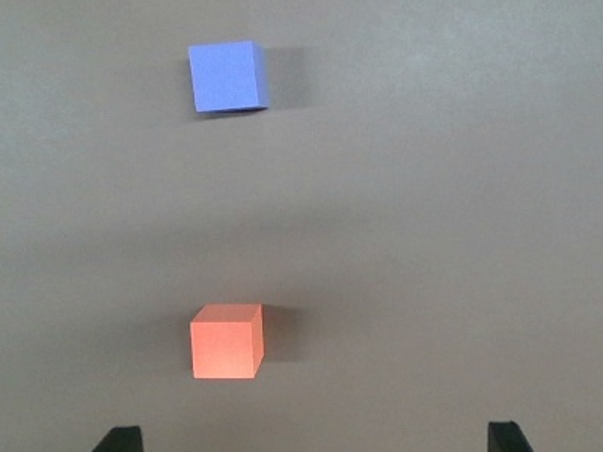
I want to know how far the orange block at pixel 228,341 is from the camera. (Unit: cm) Answer: From the viewpoint of this photo, the orange block at pixel 228,341 is 59.3 cm away.
Camera-to-surface at 528,172 range, in cm? Answer: Along the camera's viewing axis, the surface at 528,172 is 58.2 cm out.
How much distance separates the camera from the surface at 21,142, in cm? Answer: The photo places the surface at 21,142 at a depth of 63.8 cm.
Seen from the camera, which is farther off, the surface at 446,247 or the surface at 26,413? Answer: Seen from the camera, of the surface at 446,247 and the surface at 26,413 the further one is the surface at 26,413.
Is the surface at 400,300 more distant from the camera than 100 cm? Answer: no
